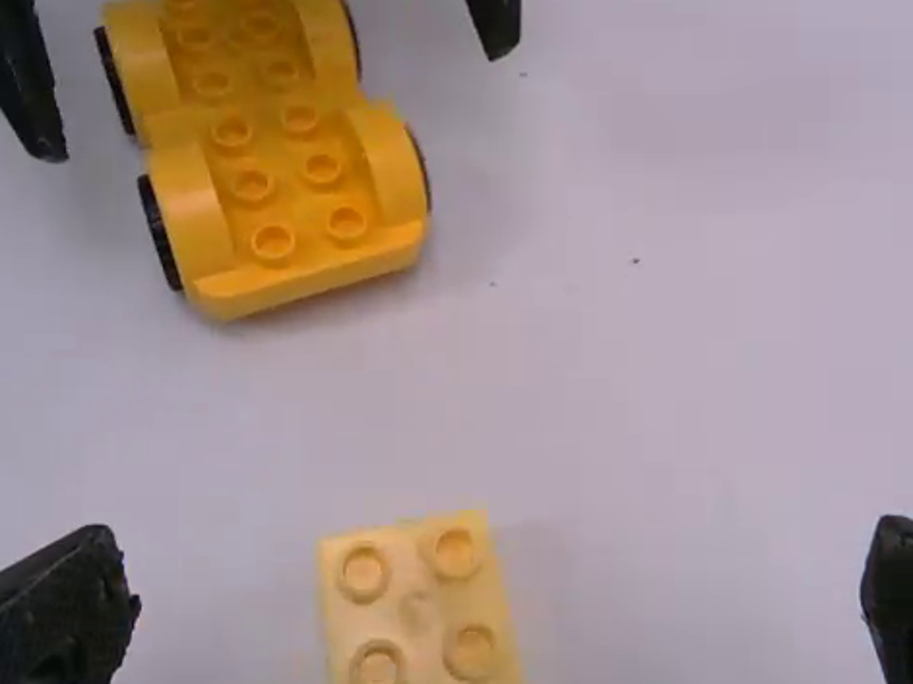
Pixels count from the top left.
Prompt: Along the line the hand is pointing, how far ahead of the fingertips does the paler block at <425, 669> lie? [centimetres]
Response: 1.5 cm

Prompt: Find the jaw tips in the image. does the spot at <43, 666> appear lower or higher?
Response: lower

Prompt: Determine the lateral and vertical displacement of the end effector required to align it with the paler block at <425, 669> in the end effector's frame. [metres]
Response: 0.012 m to the left, then 0.039 m down

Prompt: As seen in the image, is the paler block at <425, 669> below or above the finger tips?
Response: below

